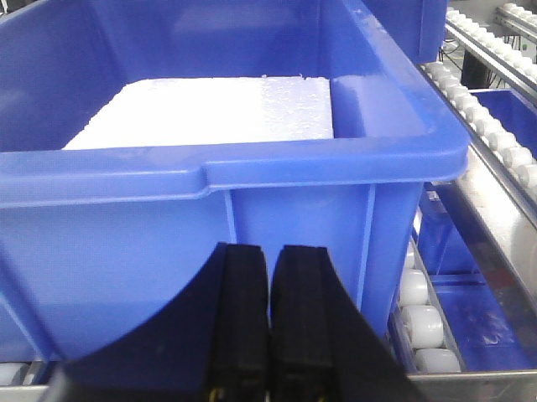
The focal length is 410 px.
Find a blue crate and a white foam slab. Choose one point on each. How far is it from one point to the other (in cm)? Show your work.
Blue crate: at (252, 167), depth ≈ 16.9 cm
White foam slab: at (211, 113), depth ≈ 43.1 cm
Offset across the image ≈ 8.1 cm
Depth offset = 43.1 − 16.9 = 26.2 cm
Distance = √(offset across the image² + depth offset²) = √(8.1² + 26.2²) = 27.4 cm
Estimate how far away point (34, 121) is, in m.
0.394
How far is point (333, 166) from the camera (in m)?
0.170
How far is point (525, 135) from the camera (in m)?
0.994
